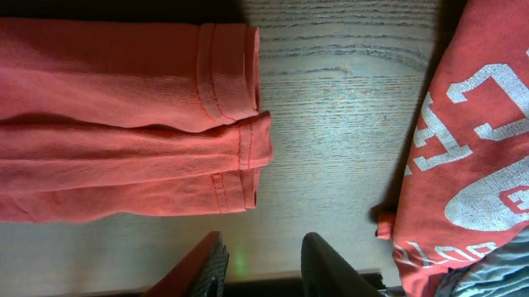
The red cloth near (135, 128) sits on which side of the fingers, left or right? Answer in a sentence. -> The side of the gripper that the red cloth near (135, 128) is on is the left.
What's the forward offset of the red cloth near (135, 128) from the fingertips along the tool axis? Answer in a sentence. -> The approach-axis offset between the TCP and the red cloth near (135, 128) is 2.1 in.
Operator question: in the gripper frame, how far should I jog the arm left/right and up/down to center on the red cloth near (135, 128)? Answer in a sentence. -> To center the red cloth near (135, 128) on the tool axis, the gripper moves 2.5 in to the left and 1.0 in up.
